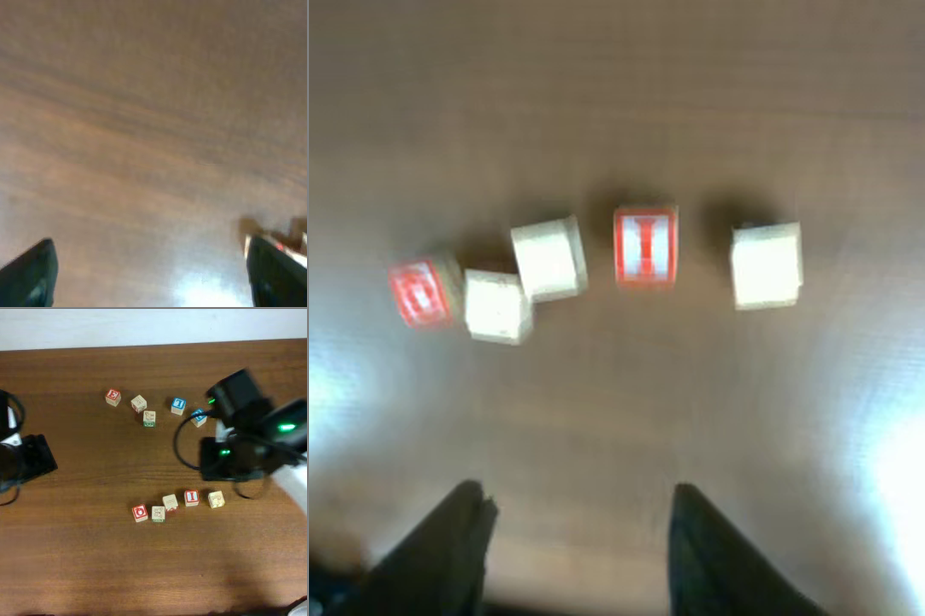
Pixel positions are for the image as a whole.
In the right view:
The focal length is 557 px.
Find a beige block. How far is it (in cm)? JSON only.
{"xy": [768, 266], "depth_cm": 28.4}
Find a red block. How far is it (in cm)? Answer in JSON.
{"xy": [424, 290], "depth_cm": 33.1}
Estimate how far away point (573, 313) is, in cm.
34.5
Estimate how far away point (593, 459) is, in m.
0.365
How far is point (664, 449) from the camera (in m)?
0.352
